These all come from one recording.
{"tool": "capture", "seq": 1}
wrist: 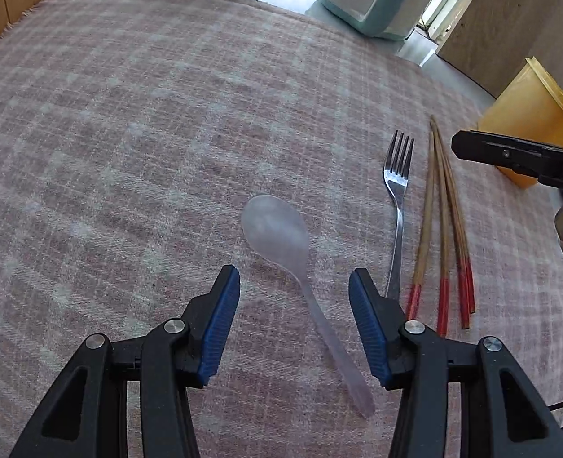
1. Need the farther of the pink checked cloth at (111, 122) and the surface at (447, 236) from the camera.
surface at (447, 236)
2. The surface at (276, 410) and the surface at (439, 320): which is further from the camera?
surface at (439, 320)
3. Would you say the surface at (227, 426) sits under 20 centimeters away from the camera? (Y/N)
Y
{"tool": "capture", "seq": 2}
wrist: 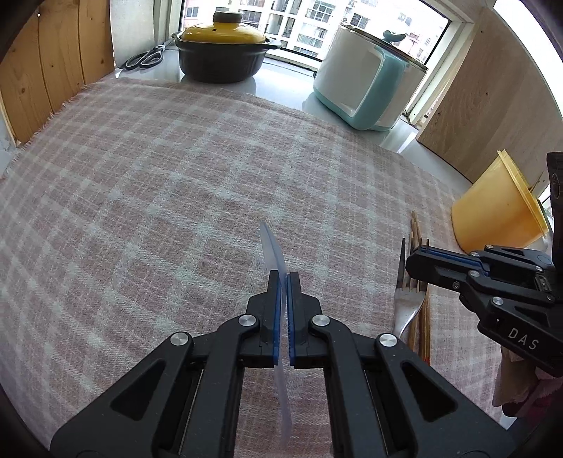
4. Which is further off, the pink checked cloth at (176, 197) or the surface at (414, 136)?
surface at (414, 136)
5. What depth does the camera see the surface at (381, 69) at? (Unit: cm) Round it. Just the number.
20
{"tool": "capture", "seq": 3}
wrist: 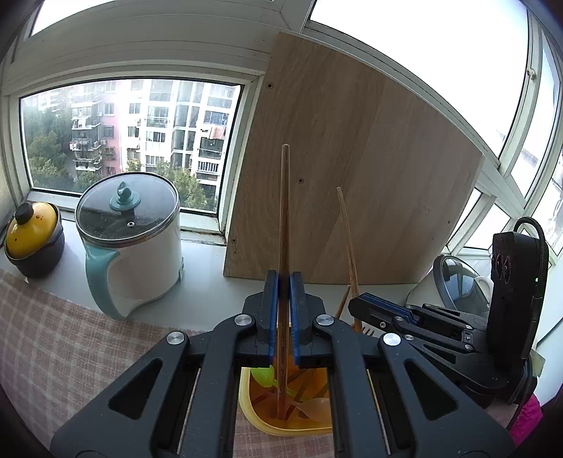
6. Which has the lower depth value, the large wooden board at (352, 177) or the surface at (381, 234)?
large wooden board at (352, 177)
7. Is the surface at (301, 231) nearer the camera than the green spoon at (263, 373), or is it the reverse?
green spoon at (263, 373)
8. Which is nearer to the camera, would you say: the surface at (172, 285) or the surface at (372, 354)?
surface at (372, 354)
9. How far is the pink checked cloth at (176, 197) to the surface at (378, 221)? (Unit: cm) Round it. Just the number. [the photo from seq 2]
20
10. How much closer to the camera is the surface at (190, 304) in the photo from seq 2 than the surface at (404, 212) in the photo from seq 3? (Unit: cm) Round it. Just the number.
25
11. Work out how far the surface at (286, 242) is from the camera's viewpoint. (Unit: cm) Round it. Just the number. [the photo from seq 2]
18
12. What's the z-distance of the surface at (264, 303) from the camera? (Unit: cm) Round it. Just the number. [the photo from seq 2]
9
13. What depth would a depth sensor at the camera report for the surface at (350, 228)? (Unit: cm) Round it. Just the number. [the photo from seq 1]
18
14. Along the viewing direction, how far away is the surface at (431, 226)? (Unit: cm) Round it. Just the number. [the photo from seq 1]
20
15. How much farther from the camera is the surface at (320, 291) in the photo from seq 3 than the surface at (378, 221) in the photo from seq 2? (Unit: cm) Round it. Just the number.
21
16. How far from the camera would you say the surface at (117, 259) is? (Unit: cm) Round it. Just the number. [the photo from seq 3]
20
